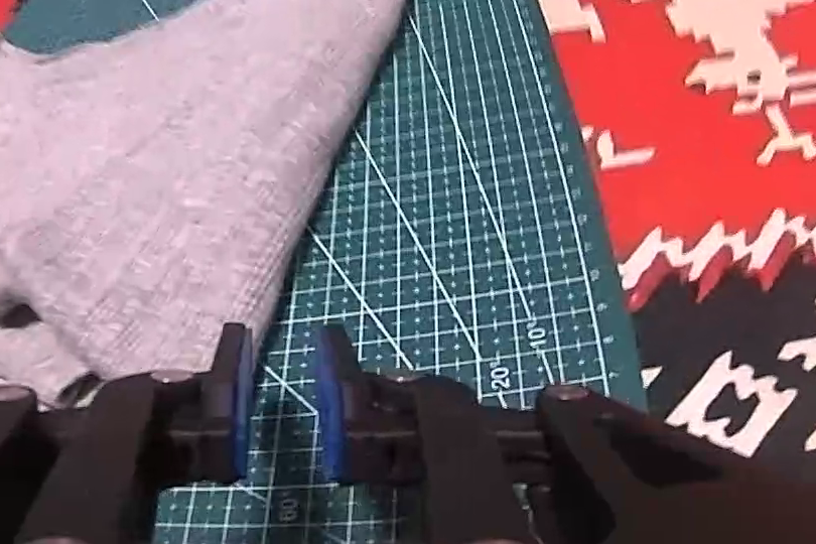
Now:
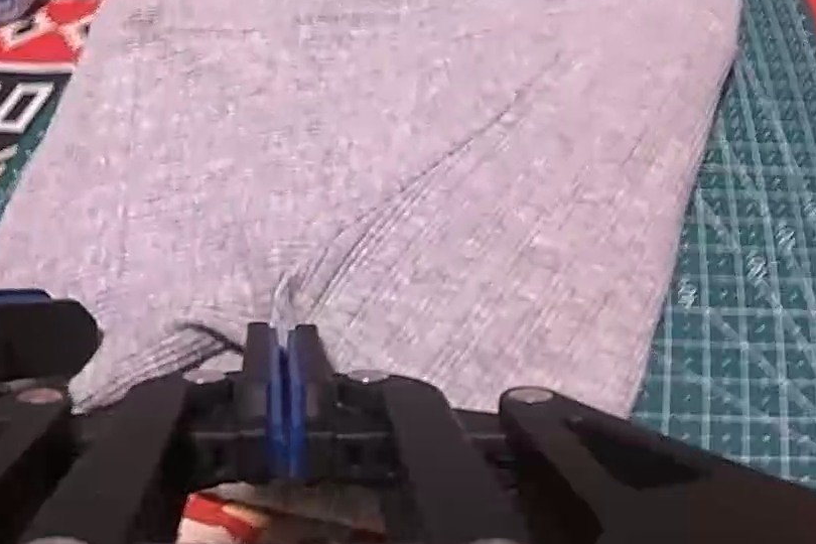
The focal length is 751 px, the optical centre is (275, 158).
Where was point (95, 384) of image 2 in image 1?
out of view
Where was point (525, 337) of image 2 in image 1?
out of view
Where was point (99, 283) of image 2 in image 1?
out of view
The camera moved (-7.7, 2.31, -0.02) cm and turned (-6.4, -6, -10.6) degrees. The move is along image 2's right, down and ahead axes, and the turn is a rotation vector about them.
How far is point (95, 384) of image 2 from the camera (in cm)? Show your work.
Match in image 1: out of view, so can't triangulate
Depth: about 17.4 cm
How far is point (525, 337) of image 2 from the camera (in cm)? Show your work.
Match in image 1: out of view, so can't triangulate
Depth: about 15.5 cm
